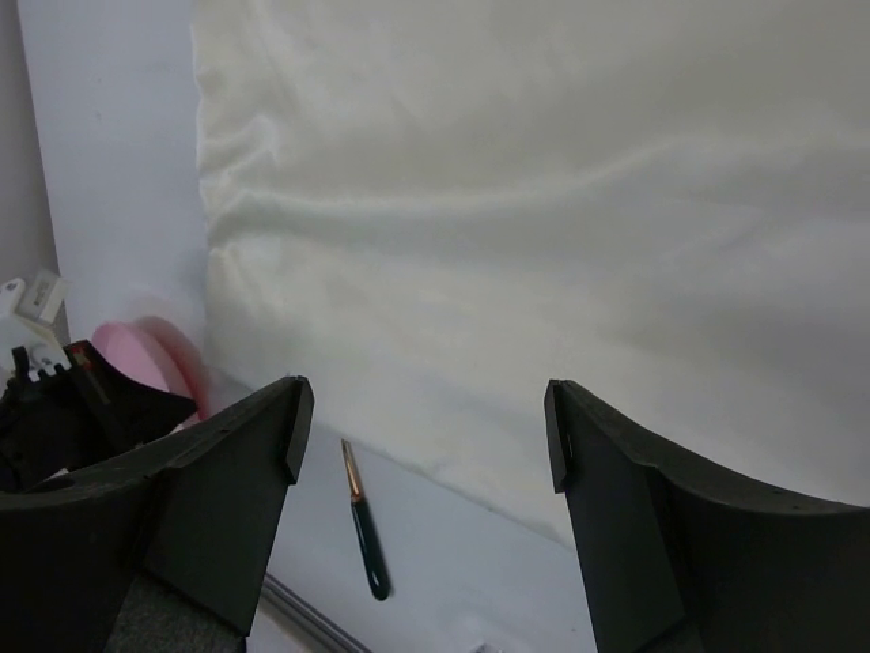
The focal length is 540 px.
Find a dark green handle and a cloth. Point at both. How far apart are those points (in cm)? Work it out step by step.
Dark green handle: pixel (375, 567), depth ≈ 40.6 cm
Cloth: pixel (472, 200), depth ≈ 29.0 cm
Offset in the image plane ≈ 26.3 cm
Depth offset = 40.6 - 29.0 = 11.6 cm
Straight-line distance = √(offset in the image plane² + depth offset²) = √(26.3² + 11.6²) = 28.7 cm
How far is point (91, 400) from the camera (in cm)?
37.7
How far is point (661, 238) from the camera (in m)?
0.24
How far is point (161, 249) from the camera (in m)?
0.50
